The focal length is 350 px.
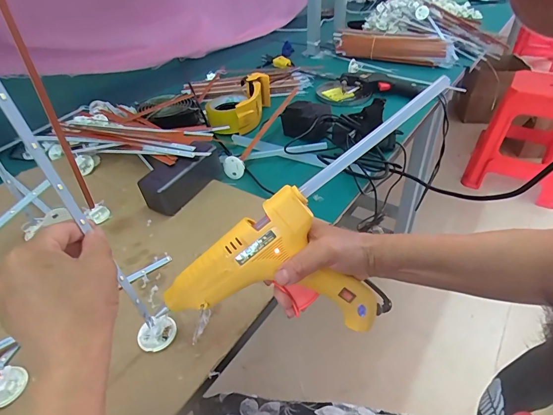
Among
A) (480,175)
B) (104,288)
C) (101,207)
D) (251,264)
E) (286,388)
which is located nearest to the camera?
(104,288)

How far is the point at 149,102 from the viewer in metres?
0.750

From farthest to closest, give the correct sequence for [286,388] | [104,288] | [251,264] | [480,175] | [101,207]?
[480,175] > [286,388] > [101,207] > [251,264] > [104,288]

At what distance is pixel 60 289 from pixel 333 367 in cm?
99.7

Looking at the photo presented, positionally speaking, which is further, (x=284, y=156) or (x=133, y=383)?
(x=284, y=156)

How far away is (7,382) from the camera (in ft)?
1.058

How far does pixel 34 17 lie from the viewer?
66.1cm

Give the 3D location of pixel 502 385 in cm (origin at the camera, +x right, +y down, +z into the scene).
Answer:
(13.8, 10.9, 21.6)

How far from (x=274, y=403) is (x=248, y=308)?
18.5cm

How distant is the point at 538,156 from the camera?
2.034 meters

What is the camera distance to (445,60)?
38.91 inches

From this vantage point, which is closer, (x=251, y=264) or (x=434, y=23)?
(x=251, y=264)

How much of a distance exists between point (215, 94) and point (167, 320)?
2.123ft

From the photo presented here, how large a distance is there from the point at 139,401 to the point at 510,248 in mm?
371

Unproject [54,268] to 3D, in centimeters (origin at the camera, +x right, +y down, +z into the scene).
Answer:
(-13.7, 3.8, 21.8)

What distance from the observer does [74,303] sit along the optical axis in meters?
0.210

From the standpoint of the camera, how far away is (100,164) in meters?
0.640

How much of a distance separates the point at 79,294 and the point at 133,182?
411 millimetres

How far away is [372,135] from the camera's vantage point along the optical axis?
326 millimetres

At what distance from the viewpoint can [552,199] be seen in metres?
1.719

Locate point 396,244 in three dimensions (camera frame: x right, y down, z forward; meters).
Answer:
(0.115, 0.036, 0.336)

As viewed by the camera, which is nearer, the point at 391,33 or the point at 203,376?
the point at 203,376

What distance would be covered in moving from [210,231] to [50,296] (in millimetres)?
306
